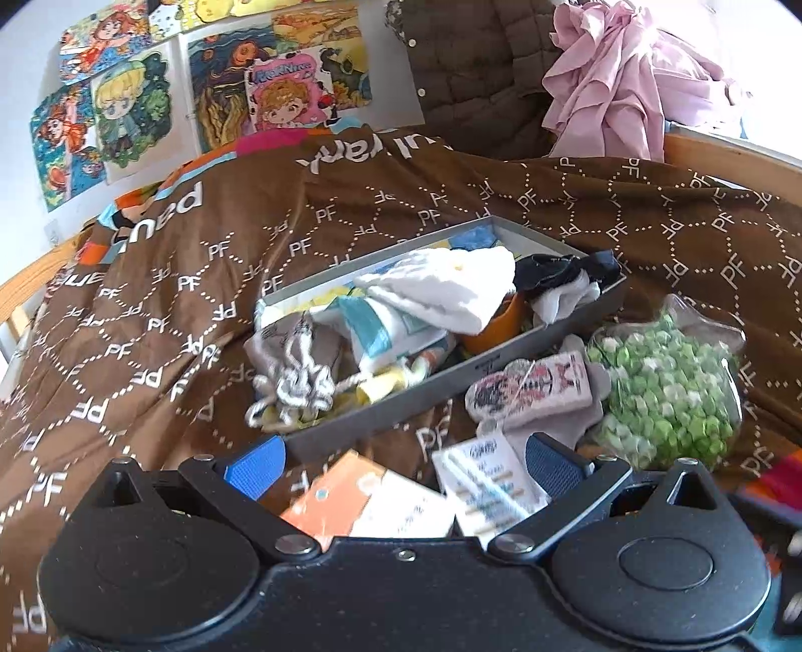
Input: Give your best guess for how wide the white cloth located at <455, 291> is.
[1] 0.116 meters [2] 0.074 meters
Output: [1]
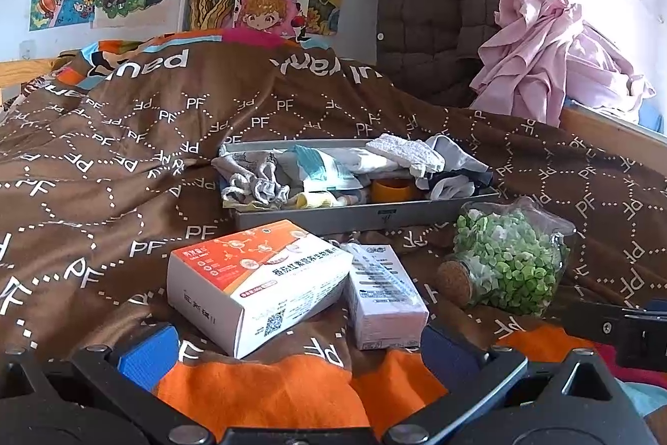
Input: Give your best guess for how wide the orange-and-white carton located at <243, 287> is.
[1] 0.085 meters [2] 0.120 meters
Output: [1]
